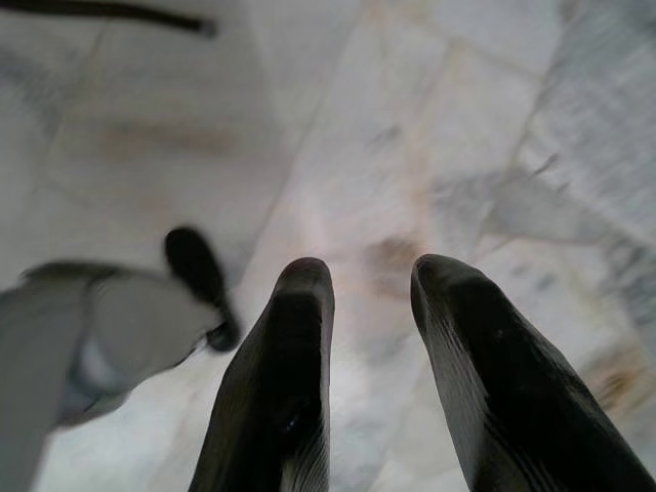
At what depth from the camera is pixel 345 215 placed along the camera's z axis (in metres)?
0.653

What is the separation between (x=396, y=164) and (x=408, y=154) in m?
0.026

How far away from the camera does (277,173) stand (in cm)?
64.1

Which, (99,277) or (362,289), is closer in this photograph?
(99,277)

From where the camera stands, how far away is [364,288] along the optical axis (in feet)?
2.174

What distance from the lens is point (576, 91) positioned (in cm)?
66.4

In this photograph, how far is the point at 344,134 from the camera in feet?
2.116

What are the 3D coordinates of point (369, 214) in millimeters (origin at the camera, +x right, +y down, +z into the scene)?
(68, -45, 656)

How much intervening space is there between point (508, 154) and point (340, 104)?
28.2cm

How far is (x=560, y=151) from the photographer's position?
2.184 feet

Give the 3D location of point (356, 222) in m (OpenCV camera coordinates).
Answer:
(0.047, -0.032, 0.655)

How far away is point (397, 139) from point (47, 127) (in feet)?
1.733

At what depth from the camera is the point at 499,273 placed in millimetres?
672

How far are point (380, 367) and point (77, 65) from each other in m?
0.658

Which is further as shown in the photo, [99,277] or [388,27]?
[388,27]

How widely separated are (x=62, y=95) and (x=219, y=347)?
1.461ft

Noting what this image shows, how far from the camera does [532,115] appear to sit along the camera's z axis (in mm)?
661

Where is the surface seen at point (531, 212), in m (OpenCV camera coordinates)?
(0.333, -0.050, 0.668)

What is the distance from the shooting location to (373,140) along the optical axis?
0.649 m

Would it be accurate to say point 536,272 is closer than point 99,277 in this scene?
No

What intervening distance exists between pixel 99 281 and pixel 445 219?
1.723 feet
